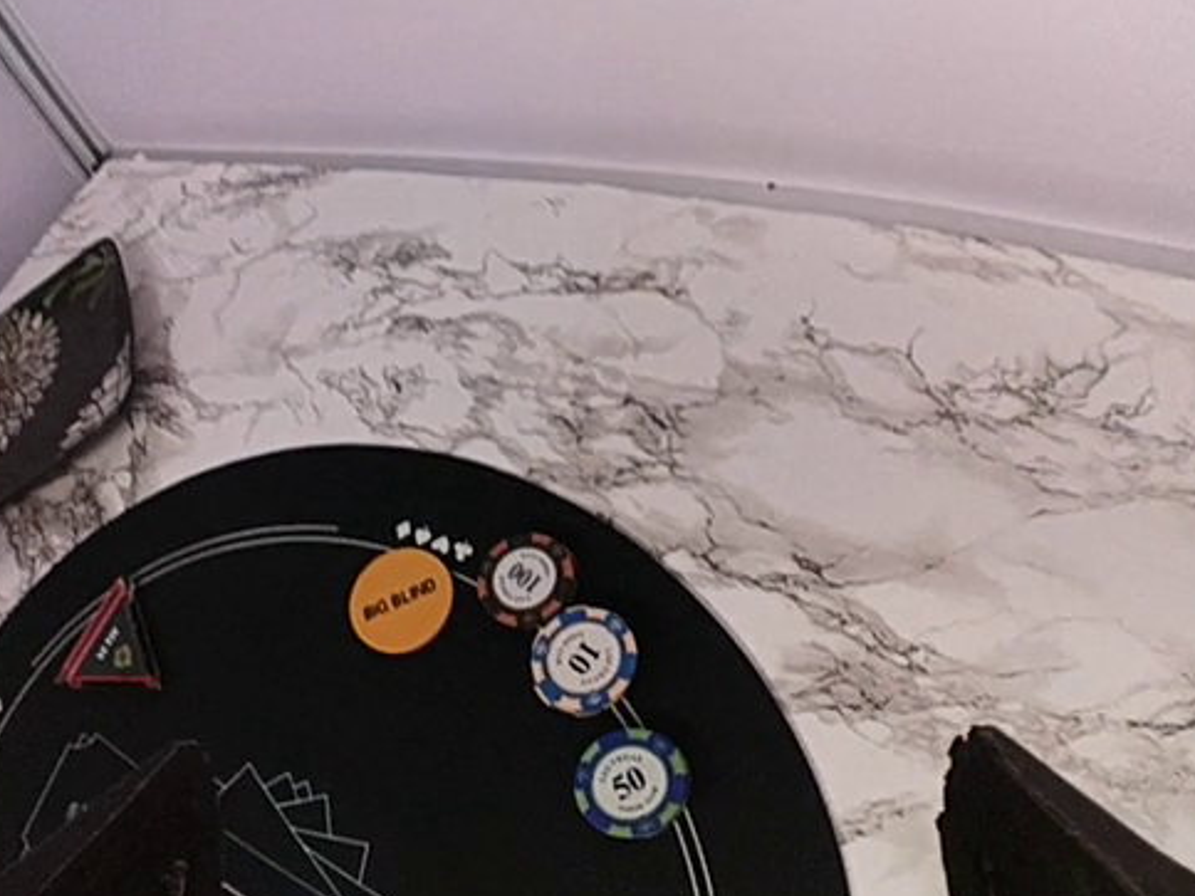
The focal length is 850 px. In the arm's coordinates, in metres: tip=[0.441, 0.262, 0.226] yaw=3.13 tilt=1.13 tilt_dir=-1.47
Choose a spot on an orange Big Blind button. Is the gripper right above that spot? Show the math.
Orange Big Blind button: pixel (402, 600)
Where the gripper would land: (726, 883)
Error right in the image ≈ -0.129 m
Error up in the image ≈ 0.123 m
Image right, in the arm's axes = (cos(yaw), sin(yaw)) = (cos(3.13), sin(3.13)) = (-1.000, 0.012)
Image up, in the arm's axes = (-sin(yaw), cos(yaw)) = (-0.012, -1.000)
Move = error right × image right + error up × image up = -0.129 × (-1.000, 0.012) + 0.123 × (-0.012, -1.000) = (0.128, -0.125) m
New position = tip + move = (0.441, 0.262) + (0.128, -0.125) = (0.569, 0.137) m
Length of the move = √(0.128² + (-0.125)²) = 0.179 m
Lined up (within 0.02 m)? 0.179 ≥ 0.02, so no
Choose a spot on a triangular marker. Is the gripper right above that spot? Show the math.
Triangular marker: pixel (110, 654)
Where the gripper would land: (726, 883)
Error right in the image ≈ -0.294 m
Error up in the image ≈ 0.100 m
Image right, in the arm's axes = (cos(yaw), sin(yaw)) = (cos(3.13), sin(3.13)) = (-1.000, 0.012)
Image up, in the arm's axes = (-sin(yaw), cos(yaw)) = (-0.012, -1.000)
Move = error right × image right + error up × image up = -0.294 × (-1.000, 0.012) + 0.100 × (-0.012, -1.000) = (0.293, -0.104) m
New position = tip + move = (0.441, 0.262) + (0.293, -0.104) = (0.734, 0.158) m
Length of the move = √(0.293² + (-0.104)²) = 0.311 m
Lined up (within 0.02 m)? 0.311 ≥ 0.02, so no
